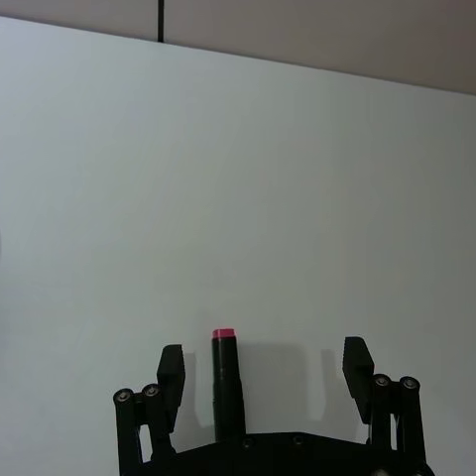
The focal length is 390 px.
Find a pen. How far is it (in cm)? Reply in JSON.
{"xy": [225, 381], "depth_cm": 20.8}
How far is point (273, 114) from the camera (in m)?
0.32
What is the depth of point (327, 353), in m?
0.25
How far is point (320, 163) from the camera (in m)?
0.31
